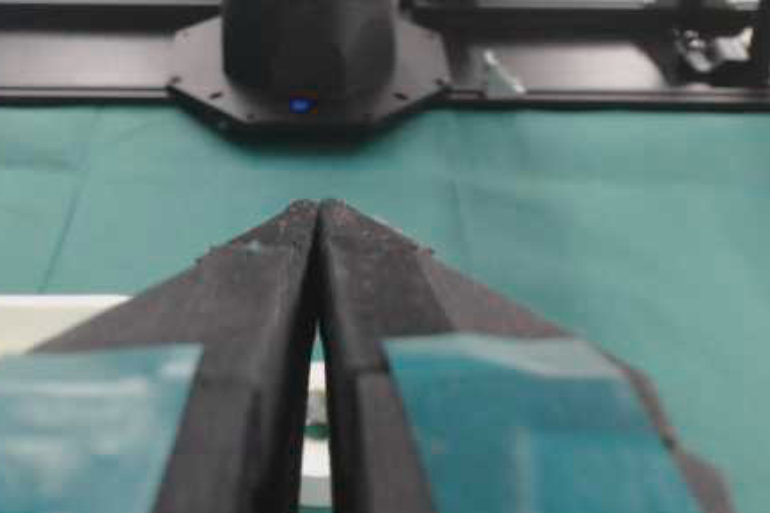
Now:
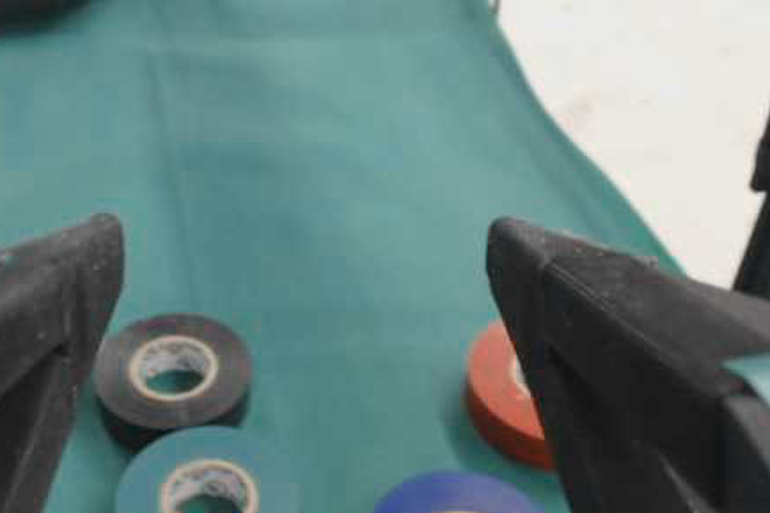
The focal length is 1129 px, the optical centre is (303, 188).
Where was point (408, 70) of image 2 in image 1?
[715, 224]
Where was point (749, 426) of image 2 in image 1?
on the gripper
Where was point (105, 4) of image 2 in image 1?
[412, 133]
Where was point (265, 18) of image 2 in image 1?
[568, 160]
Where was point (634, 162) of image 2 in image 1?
out of view
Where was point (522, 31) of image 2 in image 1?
out of view
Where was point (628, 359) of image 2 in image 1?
on the gripper
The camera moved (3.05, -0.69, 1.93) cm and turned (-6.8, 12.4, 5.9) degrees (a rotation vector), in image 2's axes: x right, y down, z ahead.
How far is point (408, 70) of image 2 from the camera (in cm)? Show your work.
Same point in image 1: (715, 224)
Lens distortion: small
Without the rotation = (715, 224) rotated by (6.8, -12.4, -5.9) degrees = (451, 63)
Shift in x = 451 - 408 = 43 px
Pixels from centre = 451 - 303 = 148 px
Depth = (focal length * move right - pixels from centre * move ahead) / shift = (1129 * 3.05 - 148 * 1.93) / 43 = (3443.45 - 285.64) / 43 = 3157.81 / 43 = 73.4 cm
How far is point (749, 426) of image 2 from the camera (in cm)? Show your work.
Same point in image 1: it moves with the camera, so can't triangulate
Depth ≈ 9.2 cm
